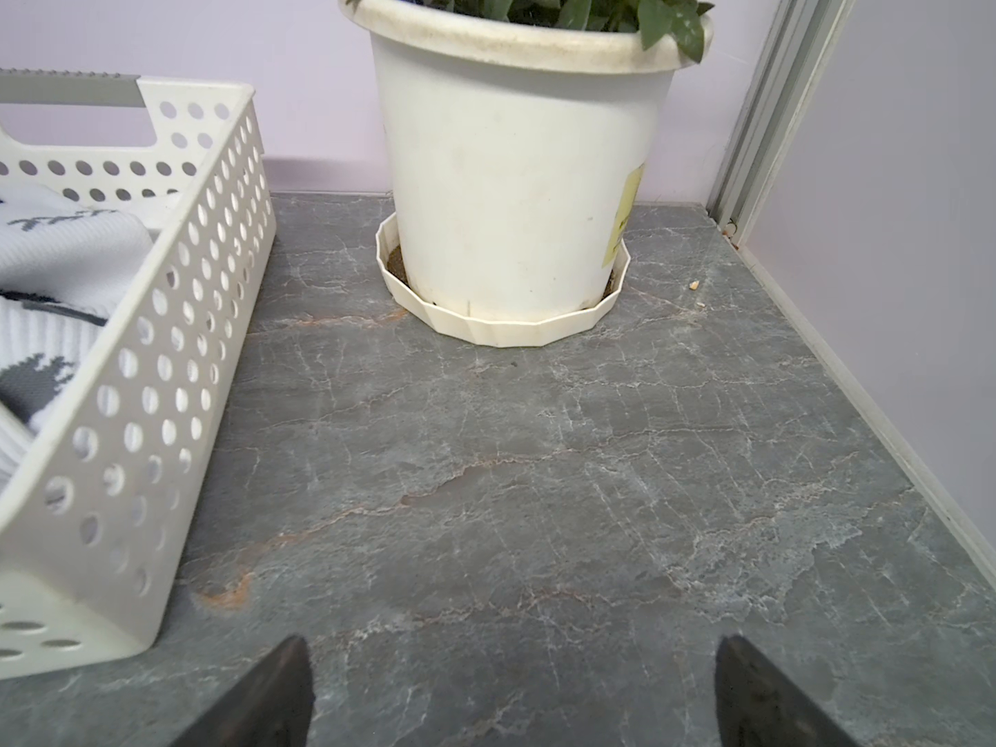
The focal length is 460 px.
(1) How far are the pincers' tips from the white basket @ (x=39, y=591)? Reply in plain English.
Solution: Measured from the fingertips, the white basket @ (x=39, y=591) is 0.120 m away.
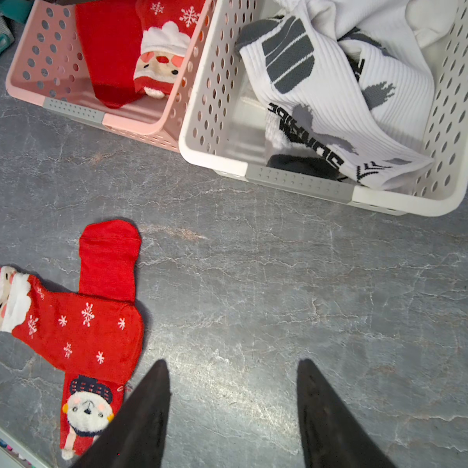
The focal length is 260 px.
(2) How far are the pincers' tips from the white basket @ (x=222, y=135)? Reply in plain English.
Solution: Measured from the fingertips, the white basket @ (x=222, y=135) is 0.241 m away.
